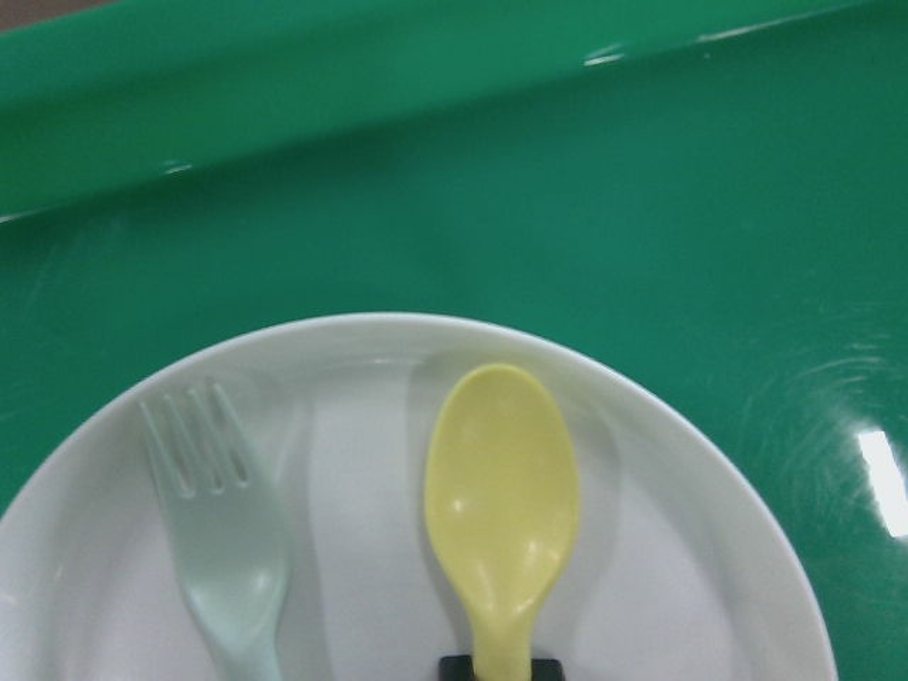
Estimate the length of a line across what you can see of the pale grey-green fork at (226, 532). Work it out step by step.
True size ≈ 2.7 cm
Edge pixels: (170, 547), (287, 517)
Apparent size = √((287 - 170)² + (547 - 517)²) = 121 px
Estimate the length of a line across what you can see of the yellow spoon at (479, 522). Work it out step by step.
True size ≈ 3.3 cm
Edge pixels: (424, 522), (578, 522)
Apparent size = 578 - 424 = 154 px
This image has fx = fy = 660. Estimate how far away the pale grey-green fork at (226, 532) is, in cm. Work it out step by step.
Distance from the camera = focal length · true size / apparent size = 660 · 2.7 / 121 = 14.7 cm
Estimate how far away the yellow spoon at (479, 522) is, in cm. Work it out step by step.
Distance from the camera = focal length · true size / apparent size = 660 · 3.3 / 154 = 14.1 cm
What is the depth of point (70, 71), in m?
0.126
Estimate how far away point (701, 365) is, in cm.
15.3
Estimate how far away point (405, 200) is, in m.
0.153
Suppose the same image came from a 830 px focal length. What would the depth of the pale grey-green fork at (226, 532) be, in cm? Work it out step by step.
Distance from the camera = focal length · true size / apparent size = 830 · 2.7 / 121 = 18.5 cm
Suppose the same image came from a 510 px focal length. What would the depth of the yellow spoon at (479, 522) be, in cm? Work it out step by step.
Distance from the camera = focal length · true size / apparent size = 510 · 3.3 / 154 = 10.9 cm
